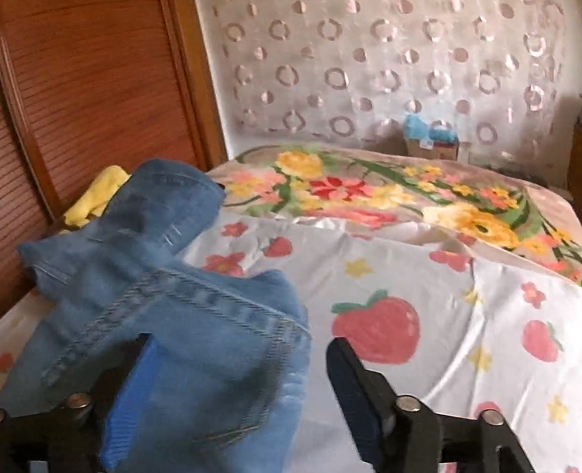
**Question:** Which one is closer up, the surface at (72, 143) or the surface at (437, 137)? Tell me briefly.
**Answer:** the surface at (72, 143)

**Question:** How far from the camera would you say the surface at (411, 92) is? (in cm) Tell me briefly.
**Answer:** 163.2 centimeters.

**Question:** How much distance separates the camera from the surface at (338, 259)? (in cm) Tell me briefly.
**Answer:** 33.1 centimeters, roughly.

